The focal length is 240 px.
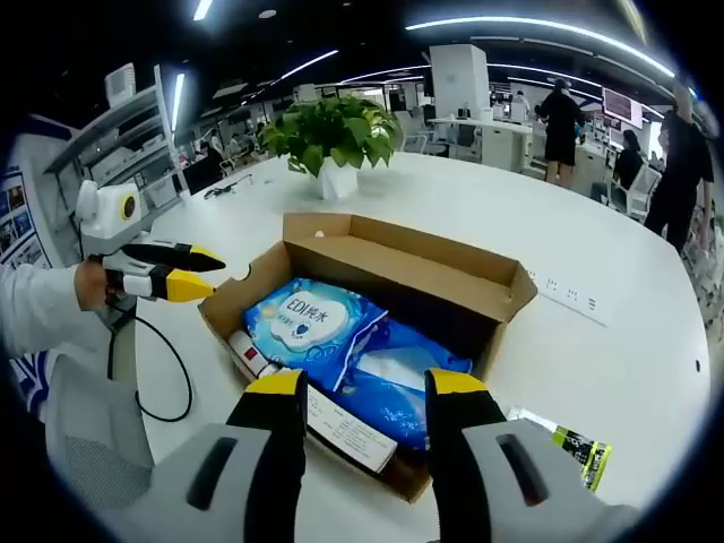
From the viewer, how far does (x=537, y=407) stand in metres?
0.166

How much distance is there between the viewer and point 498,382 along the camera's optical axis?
8.02 inches

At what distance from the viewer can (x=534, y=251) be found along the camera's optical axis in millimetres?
358

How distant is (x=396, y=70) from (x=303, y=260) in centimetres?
643.8

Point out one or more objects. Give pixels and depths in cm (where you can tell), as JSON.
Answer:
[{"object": "black cable", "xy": [189, 387]}, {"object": "socket strip", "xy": [570, 296]}, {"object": "potted plant", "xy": [333, 136], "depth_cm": 50.9}, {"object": "white carton", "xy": [351, 429], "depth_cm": 14.3}, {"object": "open cardboard shoe box", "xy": [498, 296], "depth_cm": 23.5}, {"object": "small packet", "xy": [570, 447]}]

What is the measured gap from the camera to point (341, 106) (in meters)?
0.492

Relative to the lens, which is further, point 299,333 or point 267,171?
point 267,171

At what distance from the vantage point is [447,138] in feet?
13.089

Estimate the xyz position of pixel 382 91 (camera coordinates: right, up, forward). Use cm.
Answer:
(50.3, 452.6, 487.9)

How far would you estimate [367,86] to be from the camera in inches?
194.85

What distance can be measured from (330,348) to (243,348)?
122 millimetres

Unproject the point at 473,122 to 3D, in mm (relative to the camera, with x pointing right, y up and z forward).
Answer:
(1447, 1905, 2469)

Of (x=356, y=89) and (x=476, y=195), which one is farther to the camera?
(x=356, y=89)

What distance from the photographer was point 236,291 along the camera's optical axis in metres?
0.275

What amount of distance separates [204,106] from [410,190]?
678.7 centimetres

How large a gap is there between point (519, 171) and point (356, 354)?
329.5cm

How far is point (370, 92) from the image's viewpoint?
5.009 m

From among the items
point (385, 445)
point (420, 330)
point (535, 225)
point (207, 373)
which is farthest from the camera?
point (535, 225)
